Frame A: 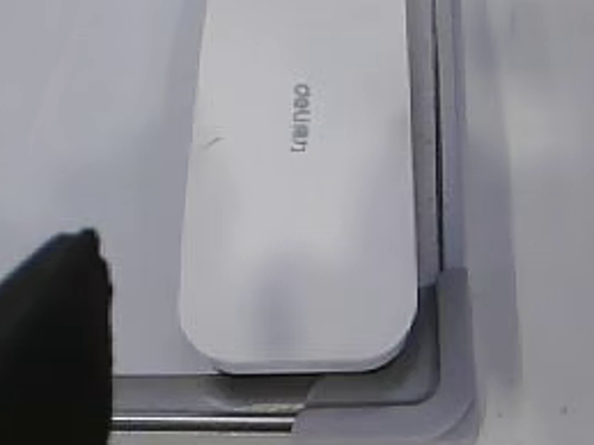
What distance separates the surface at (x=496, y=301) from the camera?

12.4 in

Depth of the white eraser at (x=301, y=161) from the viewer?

12.1 in

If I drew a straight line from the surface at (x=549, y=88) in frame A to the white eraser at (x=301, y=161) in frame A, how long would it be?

3.6 in

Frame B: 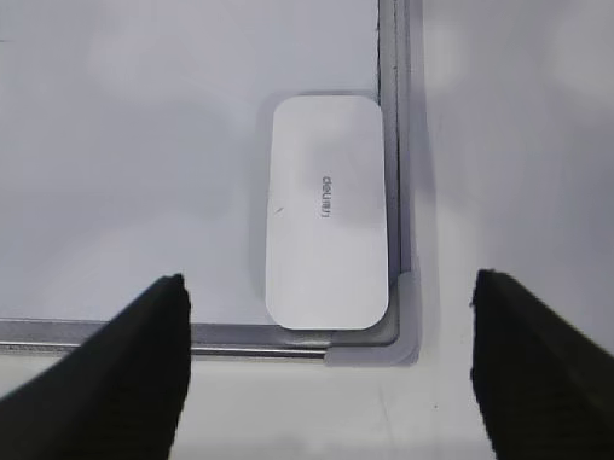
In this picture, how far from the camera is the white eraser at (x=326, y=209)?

12.5 in

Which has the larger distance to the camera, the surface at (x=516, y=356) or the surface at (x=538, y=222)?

the surface at (x=538, y=222)

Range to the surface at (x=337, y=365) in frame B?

12.1 in

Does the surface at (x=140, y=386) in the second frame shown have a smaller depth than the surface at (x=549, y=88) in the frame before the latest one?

yes

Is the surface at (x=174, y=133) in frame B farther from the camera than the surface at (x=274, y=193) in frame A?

yes

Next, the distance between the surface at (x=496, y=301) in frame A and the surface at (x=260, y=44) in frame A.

4.0 in

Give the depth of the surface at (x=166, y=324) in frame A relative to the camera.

12.4 in

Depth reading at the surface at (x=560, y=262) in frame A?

12.6 in

